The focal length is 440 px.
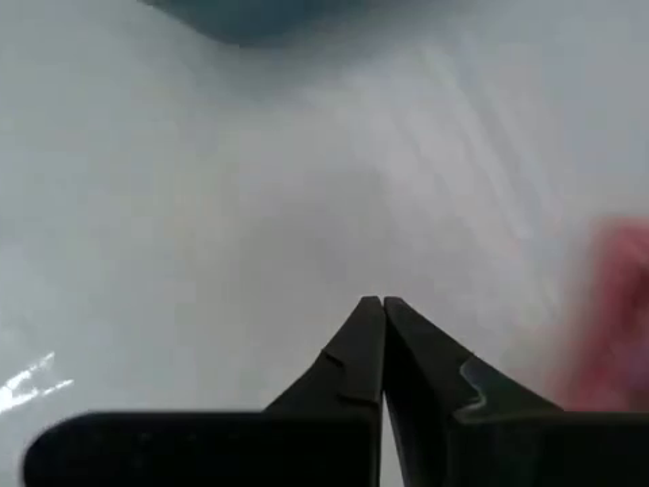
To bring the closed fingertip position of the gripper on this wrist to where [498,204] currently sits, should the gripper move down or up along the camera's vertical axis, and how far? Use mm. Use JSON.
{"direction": "up", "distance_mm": 35}

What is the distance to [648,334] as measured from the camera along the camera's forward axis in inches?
7.30

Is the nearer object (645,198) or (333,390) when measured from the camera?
(333,390)

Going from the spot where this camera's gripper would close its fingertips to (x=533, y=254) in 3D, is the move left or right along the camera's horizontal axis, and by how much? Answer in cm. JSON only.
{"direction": "right", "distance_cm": 7.7}

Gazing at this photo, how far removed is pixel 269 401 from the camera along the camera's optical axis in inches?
8.04

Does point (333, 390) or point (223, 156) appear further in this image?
point (223, 156)

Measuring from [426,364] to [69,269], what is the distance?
0.18 m

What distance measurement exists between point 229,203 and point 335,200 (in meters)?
0.05

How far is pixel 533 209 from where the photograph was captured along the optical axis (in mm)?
190

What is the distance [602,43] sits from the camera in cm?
18.1

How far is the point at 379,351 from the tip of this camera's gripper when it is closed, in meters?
0.03

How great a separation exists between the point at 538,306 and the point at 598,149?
7.4cm

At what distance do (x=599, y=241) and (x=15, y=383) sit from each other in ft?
0.90

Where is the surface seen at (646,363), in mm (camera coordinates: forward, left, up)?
(181, -139, -52)

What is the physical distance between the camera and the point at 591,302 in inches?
7.53

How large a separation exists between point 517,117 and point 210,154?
0.438 ft

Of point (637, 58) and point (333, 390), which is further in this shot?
point (637, 58)

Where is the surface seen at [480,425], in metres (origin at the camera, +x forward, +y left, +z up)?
(0.052, -0.019, -0.022)

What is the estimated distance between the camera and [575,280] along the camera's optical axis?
19.1 centimetres

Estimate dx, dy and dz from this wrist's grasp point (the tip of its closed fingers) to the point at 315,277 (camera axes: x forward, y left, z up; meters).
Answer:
(0.088, 0.020, 0.003)

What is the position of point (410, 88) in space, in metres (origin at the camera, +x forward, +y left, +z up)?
(0.187, -0.037, 0.066)

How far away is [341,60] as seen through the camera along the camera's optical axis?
0.18 m

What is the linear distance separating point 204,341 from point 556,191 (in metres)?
0.17

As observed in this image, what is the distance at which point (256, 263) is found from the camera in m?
0.20

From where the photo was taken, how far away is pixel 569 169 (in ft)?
0.61
